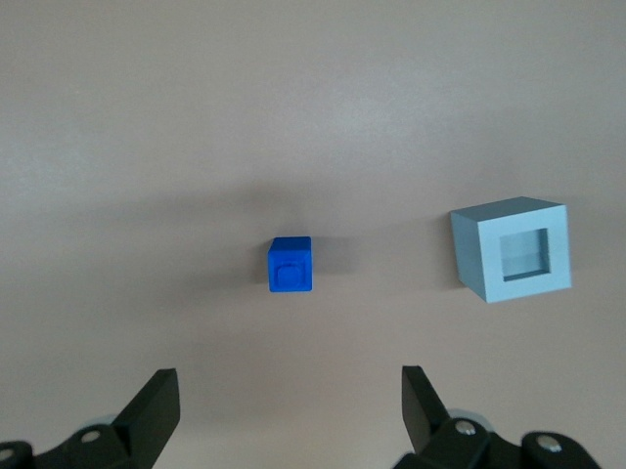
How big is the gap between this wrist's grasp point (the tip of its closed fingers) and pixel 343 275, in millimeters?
318

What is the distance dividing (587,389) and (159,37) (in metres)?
0.70

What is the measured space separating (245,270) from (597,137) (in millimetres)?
450

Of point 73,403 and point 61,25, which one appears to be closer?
point 61,25

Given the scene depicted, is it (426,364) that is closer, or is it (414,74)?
(414,74)

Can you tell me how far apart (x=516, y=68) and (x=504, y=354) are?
35.5cm

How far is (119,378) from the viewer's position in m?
0.49

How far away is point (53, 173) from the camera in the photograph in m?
0.44

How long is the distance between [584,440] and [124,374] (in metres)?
0.64

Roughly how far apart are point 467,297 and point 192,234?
13.86 inches

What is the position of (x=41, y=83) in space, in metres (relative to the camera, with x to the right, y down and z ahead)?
(-0.309, -0.170, 0.418)

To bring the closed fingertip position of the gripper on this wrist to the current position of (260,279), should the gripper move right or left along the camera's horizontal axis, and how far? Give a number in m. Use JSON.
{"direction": "left", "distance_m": 0.061}

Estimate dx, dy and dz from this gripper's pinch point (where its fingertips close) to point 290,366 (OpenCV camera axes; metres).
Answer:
(-0.026, 0.120, 0.339)

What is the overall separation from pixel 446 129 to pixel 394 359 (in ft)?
0.97

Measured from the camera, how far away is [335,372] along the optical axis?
496 mm

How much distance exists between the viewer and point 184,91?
42.3 cm

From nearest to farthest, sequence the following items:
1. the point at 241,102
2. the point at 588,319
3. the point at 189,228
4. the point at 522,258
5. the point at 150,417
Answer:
the point at 150,417
the point at 522,258
the point at 241,102
the point at 189,228
the point at 588,319

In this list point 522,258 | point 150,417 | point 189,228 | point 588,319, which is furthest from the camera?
point 588,319

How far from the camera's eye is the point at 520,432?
1.705ft

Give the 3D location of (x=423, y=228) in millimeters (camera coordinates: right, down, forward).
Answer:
(129, -8, 459)

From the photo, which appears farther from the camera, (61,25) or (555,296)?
(555,296)

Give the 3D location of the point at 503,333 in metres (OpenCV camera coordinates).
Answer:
(0.243, 0.129, 0.489)

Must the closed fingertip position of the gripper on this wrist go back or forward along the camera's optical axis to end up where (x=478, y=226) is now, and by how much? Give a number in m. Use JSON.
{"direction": "forward", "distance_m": 0.229}

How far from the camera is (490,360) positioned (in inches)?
19.57

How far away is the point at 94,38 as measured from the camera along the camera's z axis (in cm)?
41.0

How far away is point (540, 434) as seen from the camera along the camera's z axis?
9.1 cm

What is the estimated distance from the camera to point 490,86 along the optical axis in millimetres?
427
